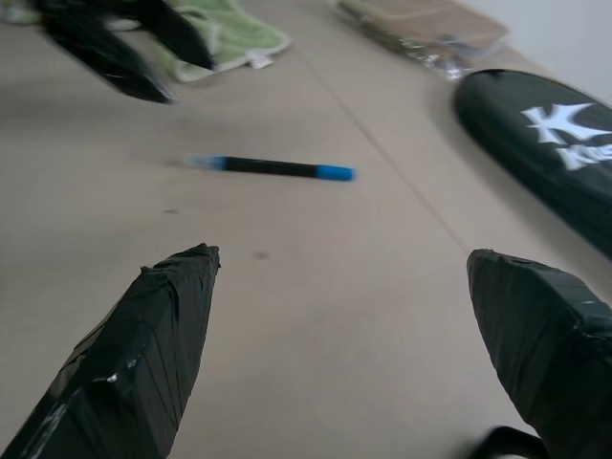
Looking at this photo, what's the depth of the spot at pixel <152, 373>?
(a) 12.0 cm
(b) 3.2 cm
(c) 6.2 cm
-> c
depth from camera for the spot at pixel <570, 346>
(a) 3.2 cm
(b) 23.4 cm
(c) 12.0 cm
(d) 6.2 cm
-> d
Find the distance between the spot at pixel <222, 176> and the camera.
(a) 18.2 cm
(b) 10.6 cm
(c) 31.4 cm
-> c
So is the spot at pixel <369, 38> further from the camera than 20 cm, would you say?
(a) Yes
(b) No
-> a
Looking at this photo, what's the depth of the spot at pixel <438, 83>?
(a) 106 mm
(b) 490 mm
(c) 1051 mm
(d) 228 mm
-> b
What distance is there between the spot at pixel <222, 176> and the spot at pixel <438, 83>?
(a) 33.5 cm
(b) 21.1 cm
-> a
